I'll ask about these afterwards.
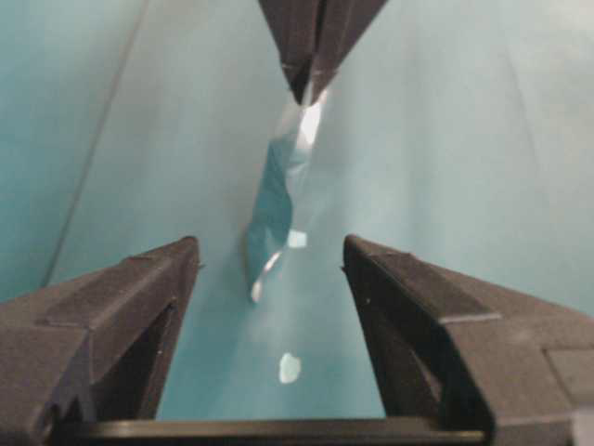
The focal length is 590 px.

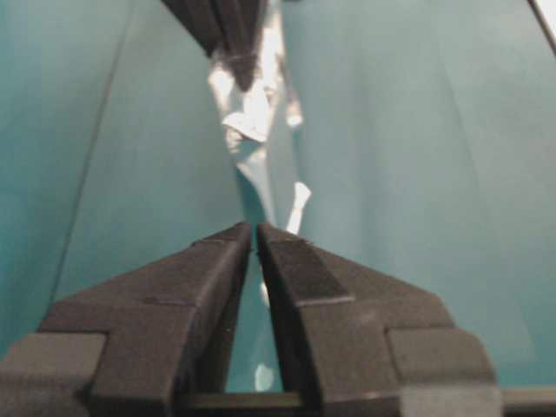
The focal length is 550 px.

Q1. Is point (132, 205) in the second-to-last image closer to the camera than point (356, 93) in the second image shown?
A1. Yes

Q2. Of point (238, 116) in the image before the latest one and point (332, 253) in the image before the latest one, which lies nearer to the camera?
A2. point (332, 253) in the image before the latest one

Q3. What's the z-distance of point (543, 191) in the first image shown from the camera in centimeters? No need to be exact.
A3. 42

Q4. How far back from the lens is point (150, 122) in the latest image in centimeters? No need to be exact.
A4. 48

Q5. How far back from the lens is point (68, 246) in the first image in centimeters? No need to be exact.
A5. 36

